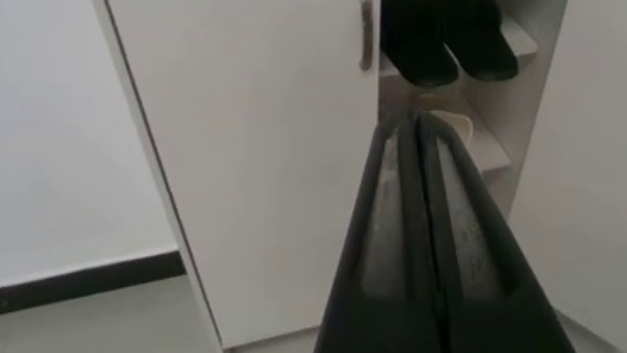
Q: distance between pixel [195, 80] and pixel [212, 257]? Give it in cm.
roughly 23.7 centimetres
is pixel [539, 134] nearer to camera compared to pixel [195, 80]
Write 1 for yes and 0 for no.
0
Distance from camera: which is greater, pixel [566, 226] or pixel [72, 180]?
pixel [72, 180]
From where the camera sits, does pixel [212, 257] lie nearer than pixel [210, 16]? Write 1 for yes and 0 for no.
0
What's the distance from my viewpoint to pixel [365, 85]? Give it in cm.
roughly 53.6 centimetres
How far from pixel [210, 16] is pixel [566, 226]? Give it in cm.
roughly 52.0 centimetres
